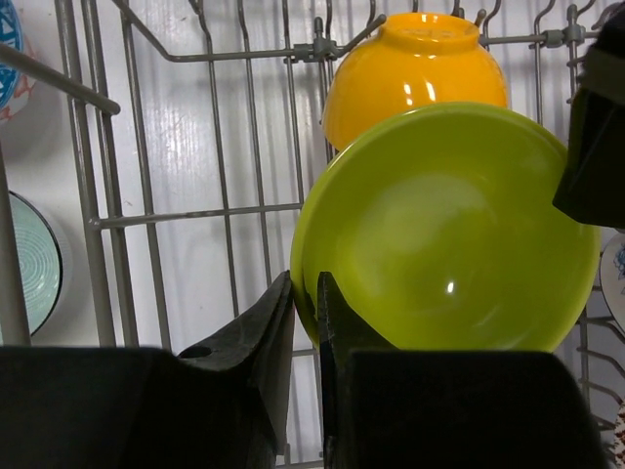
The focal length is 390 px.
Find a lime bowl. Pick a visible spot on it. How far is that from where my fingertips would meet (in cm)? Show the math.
Where the fingertips would meet: pixel (306, 280), depth ≈ 14.9 cm
Lime bowl: pixel (449, 235), depth ≈ 17.0 cm
Ahead = object depth - fingertip depth = 17.0 - 14.9 = 2.1 cm
Right of the fingertips ≈ 6.3 cm
Down from the fingertips ≈ -1.7 cm
Distance = sqrt(ahead^2 + right^2 + down^2) = sqrt(2.1^2 + 6.3^2 + (-1.7)^2) = 6.9 cm
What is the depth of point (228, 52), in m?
0.295
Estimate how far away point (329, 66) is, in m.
0.286
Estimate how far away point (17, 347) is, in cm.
3.5
